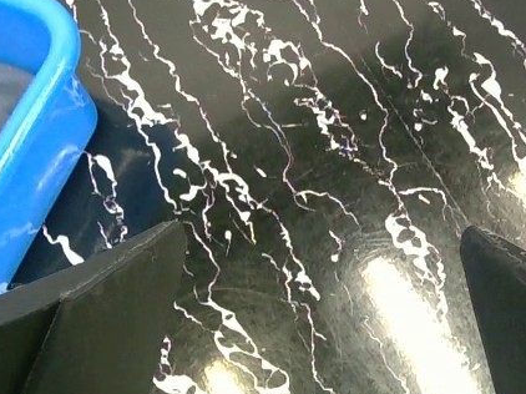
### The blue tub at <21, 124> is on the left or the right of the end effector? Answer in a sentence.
Horizontally, the blue tub at <21, 124> is offset from the gripper to the left.

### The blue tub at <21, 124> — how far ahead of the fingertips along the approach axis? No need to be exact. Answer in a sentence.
In the pointing direction, the distance still to close between the jaws and the blue tub at <21, 124> is 127 millimetres.

